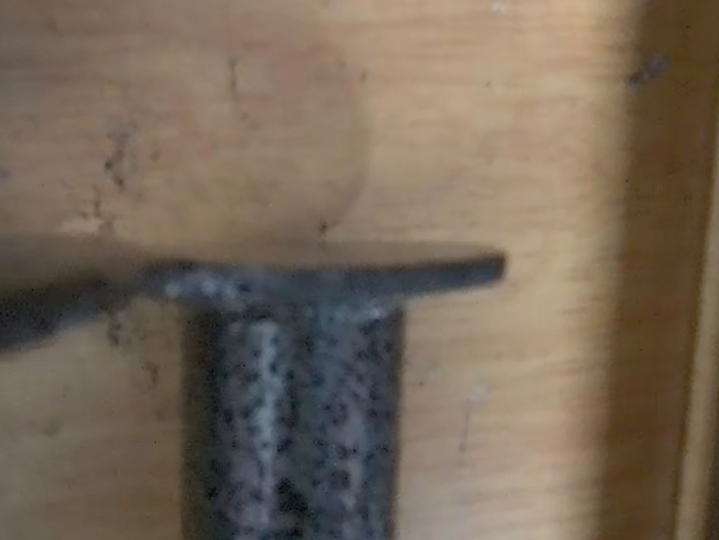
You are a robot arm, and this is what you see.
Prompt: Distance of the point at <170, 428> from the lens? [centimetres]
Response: Approximately 8.2 centimetres.

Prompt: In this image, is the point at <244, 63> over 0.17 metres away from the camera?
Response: Nope.

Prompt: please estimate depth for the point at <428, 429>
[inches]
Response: Approximately 3.5 inches.

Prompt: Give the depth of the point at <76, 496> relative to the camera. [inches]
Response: Approximately 3.1 inches.

